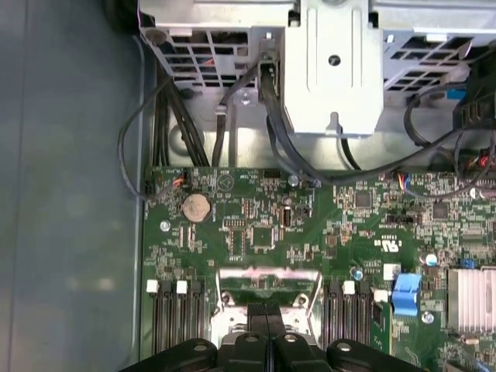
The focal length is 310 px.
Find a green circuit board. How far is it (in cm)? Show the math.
Pixel: (249, 234)
Opposite edges: (142, 261), (446, 274)
Size in pixels = sqrt((446 - 142)**2 + (274 - 261)**2) = 304 px
True size ~ 22.5 cm
Distance from the camera = focal length * true size / size in pixels = 310 * 22.5 / 304 = 22.9 cm
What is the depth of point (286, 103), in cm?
14.8
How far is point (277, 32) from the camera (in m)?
0.156
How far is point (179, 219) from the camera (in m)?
0.228
